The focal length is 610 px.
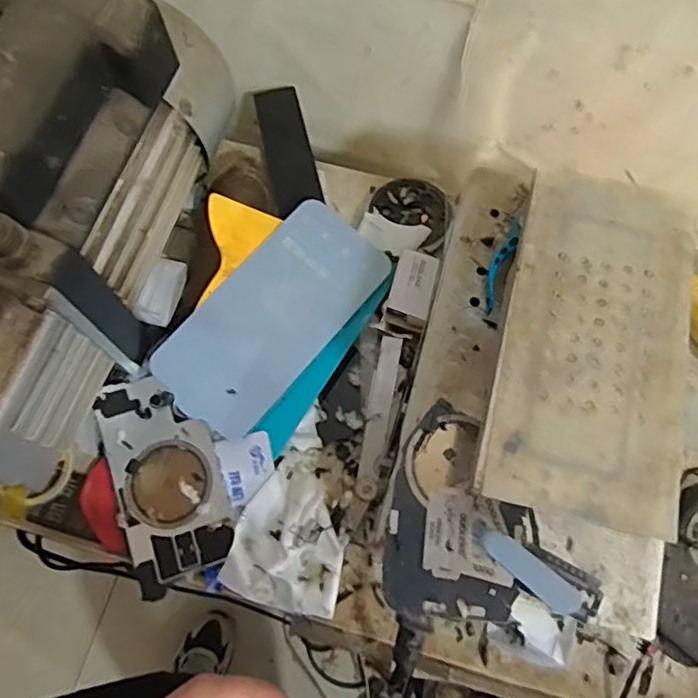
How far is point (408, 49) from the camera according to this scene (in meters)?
0.431

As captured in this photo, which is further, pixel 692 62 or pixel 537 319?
pixel 692 62

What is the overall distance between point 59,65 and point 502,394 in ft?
0.827

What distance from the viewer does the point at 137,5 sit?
0.304m

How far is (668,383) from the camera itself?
0.888ft

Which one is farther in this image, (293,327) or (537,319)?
(293,327)

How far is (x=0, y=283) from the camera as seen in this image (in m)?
0.273

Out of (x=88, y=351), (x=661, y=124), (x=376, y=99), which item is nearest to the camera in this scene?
(x=88, y=351)

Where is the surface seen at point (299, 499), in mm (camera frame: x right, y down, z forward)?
(-30, 91, 372)

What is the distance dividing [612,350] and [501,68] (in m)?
0.242

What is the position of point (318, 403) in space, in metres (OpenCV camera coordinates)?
(-0.020, 0.036, 0.401)

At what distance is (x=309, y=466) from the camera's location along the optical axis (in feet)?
1.254

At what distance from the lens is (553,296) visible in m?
0.286

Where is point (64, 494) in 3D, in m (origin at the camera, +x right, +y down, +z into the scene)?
(-0.182, 0.093, 0.392)

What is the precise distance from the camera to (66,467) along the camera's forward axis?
0.390 m

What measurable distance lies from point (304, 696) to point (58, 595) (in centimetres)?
59.5

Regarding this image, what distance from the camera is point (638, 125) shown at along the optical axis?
1.401 feet

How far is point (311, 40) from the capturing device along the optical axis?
449 millimetres

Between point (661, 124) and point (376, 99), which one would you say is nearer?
point (661, 124)

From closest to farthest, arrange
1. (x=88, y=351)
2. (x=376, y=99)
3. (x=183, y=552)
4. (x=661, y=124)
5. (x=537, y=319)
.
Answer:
(x=537, y=319)
(x=88, y=351)
(x=183, y=552)
(x=661, y=124)
(x=376, y=99)

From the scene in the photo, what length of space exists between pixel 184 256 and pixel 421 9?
0.229 meters

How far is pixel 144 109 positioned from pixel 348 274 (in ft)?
0.517

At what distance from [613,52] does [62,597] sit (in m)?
1.483
